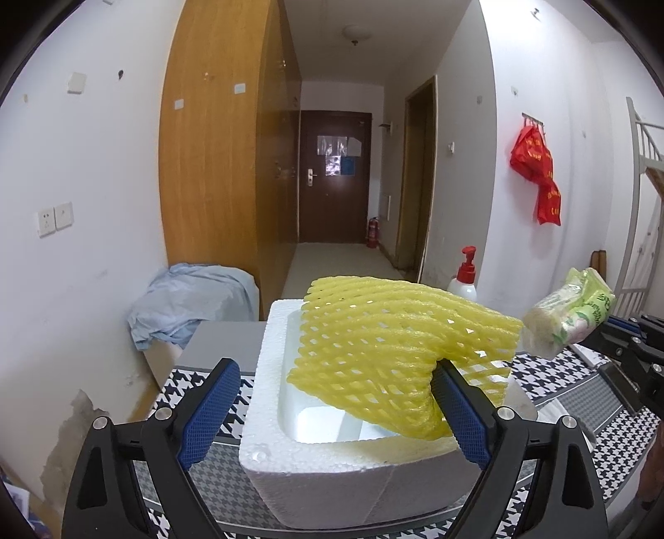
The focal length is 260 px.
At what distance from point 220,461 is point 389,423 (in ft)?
0.794

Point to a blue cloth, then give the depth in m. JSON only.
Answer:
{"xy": [187, 299], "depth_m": 1.046}

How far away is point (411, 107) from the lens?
2129 mm

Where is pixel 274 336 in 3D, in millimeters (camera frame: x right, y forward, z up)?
(-47, 193, -38)

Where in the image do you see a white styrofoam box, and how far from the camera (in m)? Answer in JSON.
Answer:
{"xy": [266, 440], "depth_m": 0.108}

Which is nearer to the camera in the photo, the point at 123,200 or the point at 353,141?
the point at 123,200

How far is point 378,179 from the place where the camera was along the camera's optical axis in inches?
139.38

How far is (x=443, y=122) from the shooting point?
5.100 feet

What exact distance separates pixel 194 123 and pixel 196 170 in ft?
0.890

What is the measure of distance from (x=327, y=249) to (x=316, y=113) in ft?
6.754

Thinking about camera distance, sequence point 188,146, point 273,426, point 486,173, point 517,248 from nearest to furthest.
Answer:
1. point 273,426
2. point 188,146
3. point 486,173
4. point 517,248

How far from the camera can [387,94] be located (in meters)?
2.797

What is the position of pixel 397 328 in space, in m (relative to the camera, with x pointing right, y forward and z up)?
(0.026, 0.103, -0.016)

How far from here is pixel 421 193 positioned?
2.486 m

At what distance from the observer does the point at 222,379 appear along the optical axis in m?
0.094

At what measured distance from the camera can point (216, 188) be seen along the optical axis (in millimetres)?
1164

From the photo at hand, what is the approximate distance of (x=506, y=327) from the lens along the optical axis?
0.315 feet

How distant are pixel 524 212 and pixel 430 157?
104.5cm

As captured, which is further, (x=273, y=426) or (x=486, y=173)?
(x=486, y=173)

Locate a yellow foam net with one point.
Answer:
(399, 348)
